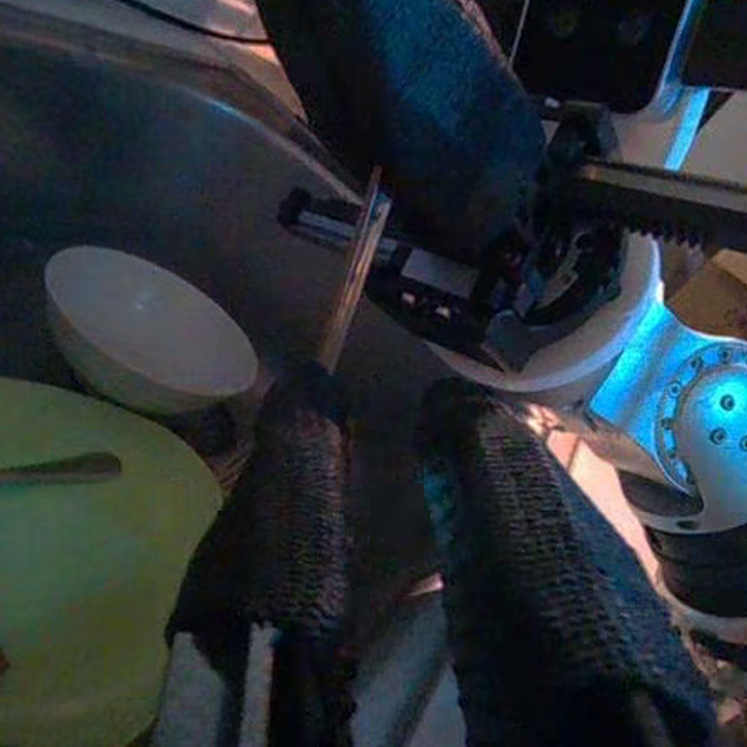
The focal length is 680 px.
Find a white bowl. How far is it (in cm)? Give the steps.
Pixel: (137, 332)
Endpoints: (47, 288), (245, 387)
Size in the image = sqrt((245 - 47)**2 + (387 - 288)**2) = 221 px
Actual size ~ 13.5 cm
Depth = focal length * actual size / size in the image = 680 * 13.5 / 221 = 41.5 cm
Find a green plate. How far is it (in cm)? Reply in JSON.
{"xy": [74, 567], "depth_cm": 32.2}
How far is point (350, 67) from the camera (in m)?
0.094
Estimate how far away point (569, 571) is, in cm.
6.1
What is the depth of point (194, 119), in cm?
49.5
